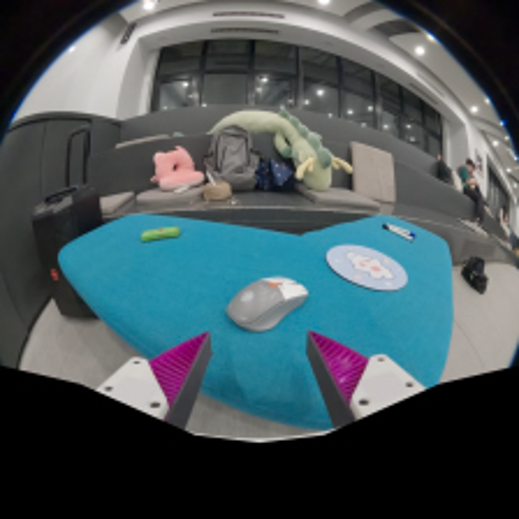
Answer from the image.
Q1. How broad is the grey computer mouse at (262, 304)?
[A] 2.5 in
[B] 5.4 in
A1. A

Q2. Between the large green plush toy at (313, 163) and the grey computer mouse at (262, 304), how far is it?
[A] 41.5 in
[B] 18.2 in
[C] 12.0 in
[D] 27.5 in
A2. A

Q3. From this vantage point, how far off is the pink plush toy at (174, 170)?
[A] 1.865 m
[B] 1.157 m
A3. B

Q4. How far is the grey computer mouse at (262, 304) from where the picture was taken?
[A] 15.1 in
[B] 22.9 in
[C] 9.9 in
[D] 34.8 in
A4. C

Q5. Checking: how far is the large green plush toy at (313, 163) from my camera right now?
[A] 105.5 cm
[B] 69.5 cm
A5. A

